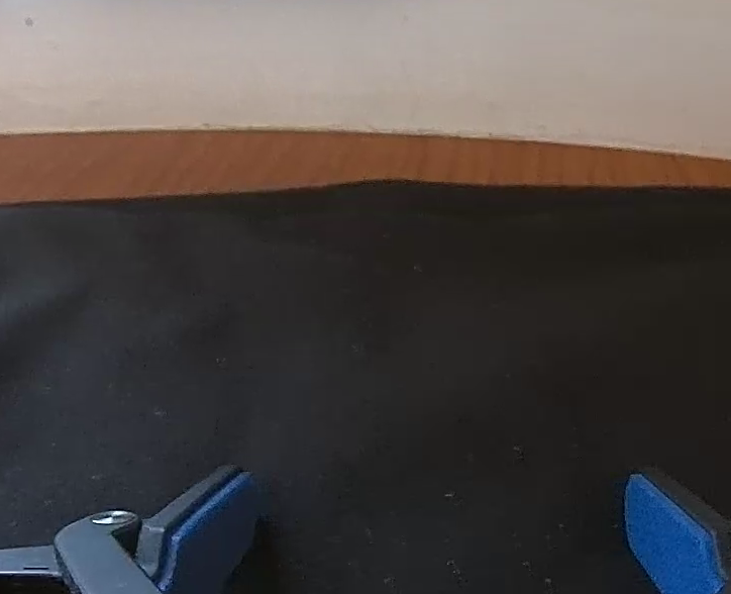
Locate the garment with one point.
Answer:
(324, 339)

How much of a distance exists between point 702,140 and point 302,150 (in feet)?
0.57

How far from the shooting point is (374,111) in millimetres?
322

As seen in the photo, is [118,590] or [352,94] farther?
[352,94]

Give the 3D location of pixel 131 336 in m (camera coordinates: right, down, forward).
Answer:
(-0.070, 0.012, 0.220)

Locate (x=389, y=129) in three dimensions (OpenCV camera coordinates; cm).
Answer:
(1.0, -7.3, 32.5)

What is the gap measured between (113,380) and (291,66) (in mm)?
171

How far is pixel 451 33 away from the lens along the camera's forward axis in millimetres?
298

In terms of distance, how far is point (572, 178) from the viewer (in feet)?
0.96

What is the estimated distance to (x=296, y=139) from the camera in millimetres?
330

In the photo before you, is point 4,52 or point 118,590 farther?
point 4,52

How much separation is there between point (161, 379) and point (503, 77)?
188mm

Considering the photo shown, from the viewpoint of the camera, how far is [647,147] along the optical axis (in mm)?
305

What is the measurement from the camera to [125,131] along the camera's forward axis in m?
0.35

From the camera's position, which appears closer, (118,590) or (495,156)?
(118,590)

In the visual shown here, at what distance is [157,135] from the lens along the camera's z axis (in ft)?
1.13

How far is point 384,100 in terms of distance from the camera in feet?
1.04

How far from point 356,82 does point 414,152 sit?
0.130 ft
